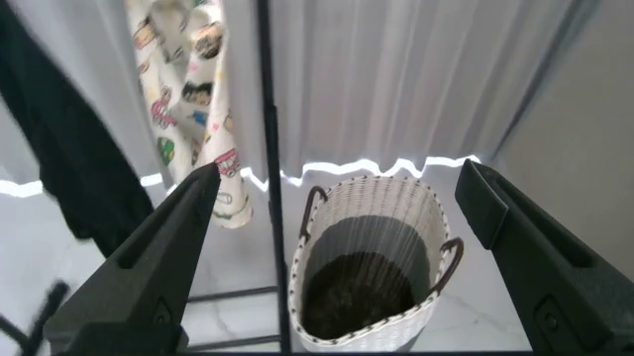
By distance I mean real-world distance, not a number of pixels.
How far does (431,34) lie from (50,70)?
1240 millimetres

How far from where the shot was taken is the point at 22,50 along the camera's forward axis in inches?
12.22

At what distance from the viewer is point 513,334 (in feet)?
3.326

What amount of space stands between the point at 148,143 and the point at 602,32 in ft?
5.636

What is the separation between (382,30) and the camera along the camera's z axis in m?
1.214

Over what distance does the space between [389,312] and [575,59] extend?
1.071m

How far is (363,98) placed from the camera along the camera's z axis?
140.5 centimetres

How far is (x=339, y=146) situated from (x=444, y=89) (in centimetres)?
53.2

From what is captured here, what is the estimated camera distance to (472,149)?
1.688 meters

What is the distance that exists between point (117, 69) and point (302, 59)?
68.2 cm

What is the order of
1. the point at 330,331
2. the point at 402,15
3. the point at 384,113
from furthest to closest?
the point at 384,113
the point at 402,15
the point at 330,331

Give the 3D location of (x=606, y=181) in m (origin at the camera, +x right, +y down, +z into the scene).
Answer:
(0.931, 0.018, 1.000)

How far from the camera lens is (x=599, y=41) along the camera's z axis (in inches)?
40.16

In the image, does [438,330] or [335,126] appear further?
[335,126]

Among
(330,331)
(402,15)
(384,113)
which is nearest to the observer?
(330,331)

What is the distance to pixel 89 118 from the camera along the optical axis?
37.2 cm

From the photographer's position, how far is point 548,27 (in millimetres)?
1248

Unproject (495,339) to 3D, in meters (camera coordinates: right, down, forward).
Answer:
(0.577, 0.519, 0.998)

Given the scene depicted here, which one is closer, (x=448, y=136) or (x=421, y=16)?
(x=421, y=16)

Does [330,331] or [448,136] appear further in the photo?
[448,136]

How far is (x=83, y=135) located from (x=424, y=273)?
0.801m

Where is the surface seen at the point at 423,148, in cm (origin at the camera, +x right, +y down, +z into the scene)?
(54.4, -13.5, 158.6)

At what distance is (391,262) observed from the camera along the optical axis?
1026 millimetres
